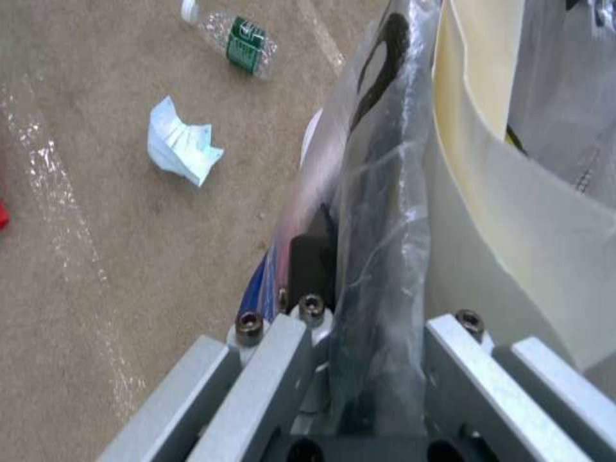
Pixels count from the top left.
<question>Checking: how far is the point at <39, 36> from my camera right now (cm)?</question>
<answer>49.6 cm</answer>
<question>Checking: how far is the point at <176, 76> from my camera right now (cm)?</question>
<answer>55.3 cm</answer>
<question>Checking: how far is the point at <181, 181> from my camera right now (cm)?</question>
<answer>49.8 cm</answer>
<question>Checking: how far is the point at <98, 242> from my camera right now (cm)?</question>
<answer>43.3 cm</answer>
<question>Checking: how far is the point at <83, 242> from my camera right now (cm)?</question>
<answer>42.7 cm</answer>
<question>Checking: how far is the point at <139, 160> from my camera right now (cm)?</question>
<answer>48.6 cm</answer>
